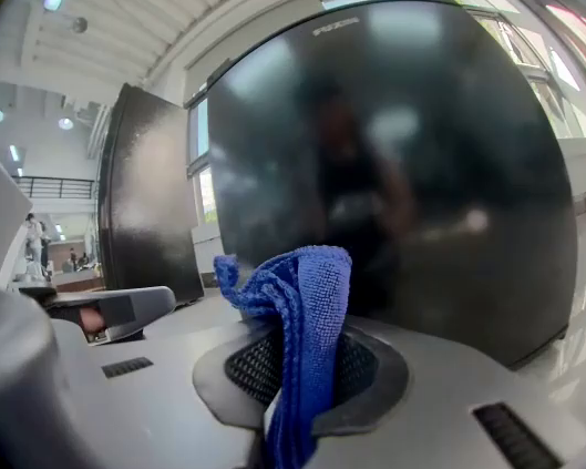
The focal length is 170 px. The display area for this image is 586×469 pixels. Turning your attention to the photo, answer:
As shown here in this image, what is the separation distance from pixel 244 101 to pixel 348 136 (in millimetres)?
134

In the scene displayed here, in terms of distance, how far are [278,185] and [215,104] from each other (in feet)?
0.540

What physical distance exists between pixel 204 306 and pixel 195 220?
1.151m

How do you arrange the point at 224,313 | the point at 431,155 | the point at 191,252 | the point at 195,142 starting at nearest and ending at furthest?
the point at 431,155 → the point at 224,313 → the point at 191,252 → the point at 195,142

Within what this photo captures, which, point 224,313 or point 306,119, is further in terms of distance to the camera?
point 224,313

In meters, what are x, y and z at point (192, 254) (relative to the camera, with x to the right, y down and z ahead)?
(-0.489, 0.099, 0.750)

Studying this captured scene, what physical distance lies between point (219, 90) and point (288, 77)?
0.371 ft

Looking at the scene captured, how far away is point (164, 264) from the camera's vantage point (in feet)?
2.073

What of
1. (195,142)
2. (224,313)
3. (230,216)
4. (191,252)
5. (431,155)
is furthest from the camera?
(195,142)

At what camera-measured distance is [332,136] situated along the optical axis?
4.87 inches

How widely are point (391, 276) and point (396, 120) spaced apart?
12.3 centimetres

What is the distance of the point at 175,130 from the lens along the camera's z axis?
71.0 centimetres

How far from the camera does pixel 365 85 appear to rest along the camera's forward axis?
105 millimetres

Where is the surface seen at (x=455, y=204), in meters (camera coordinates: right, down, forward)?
(0.116, -0.021, 0.087)

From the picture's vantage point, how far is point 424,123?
3.50 inches

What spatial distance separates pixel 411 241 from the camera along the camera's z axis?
0.350 ft

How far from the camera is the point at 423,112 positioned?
87 mm

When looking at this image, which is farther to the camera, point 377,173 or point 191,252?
point 191,252

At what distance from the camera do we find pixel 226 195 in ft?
0.604

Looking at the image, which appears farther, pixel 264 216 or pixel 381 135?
pixel 264 216

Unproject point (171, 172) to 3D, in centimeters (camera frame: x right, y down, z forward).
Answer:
(-60.1, -29.7, 69.5)

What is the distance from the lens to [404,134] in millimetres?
98

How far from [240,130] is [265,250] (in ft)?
0.443
